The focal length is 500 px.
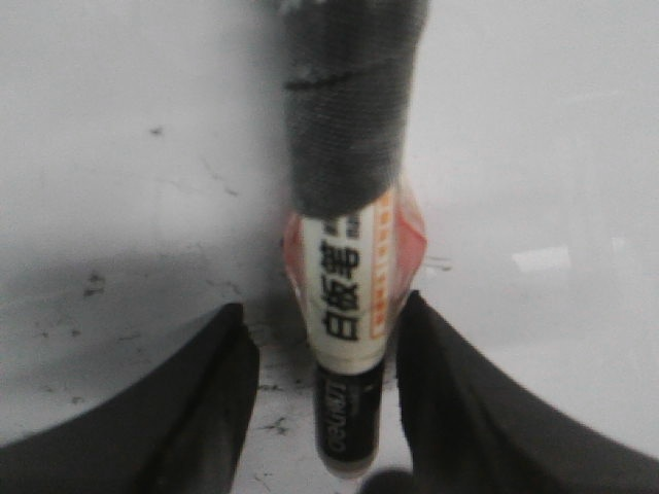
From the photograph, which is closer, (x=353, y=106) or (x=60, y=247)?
(x=353, y=106)

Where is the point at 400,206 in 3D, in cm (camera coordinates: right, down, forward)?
(1.3, -0.3, 9.2)

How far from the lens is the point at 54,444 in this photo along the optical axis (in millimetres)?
67

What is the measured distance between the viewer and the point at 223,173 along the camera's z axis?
0.101 m

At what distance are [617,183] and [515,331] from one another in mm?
45

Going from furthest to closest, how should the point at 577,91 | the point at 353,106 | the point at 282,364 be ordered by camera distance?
the point at 282,364 → the point at 577,91 → the point at 353,106

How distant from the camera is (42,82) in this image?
90 mm

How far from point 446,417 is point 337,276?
31 mm

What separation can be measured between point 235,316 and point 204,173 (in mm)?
32

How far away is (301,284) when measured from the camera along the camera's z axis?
9.4 centimetres

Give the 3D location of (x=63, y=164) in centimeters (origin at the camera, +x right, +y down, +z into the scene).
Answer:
(-5.2, -1.2, 9.8)

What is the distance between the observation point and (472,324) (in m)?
0.129

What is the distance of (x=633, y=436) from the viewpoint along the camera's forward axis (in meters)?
0.160

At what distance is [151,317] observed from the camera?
120 millimetres

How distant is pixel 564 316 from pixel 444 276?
36 mm

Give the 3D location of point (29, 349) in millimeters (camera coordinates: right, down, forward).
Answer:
(-72, 30, 122)

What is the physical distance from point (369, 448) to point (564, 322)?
0.060 m

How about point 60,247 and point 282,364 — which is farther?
point 282,364

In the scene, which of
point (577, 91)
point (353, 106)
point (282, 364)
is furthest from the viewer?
point (282, 364)

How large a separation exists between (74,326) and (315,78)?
8.9 cm

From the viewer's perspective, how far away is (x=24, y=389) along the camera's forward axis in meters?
0.129

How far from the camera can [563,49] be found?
9.4 cm
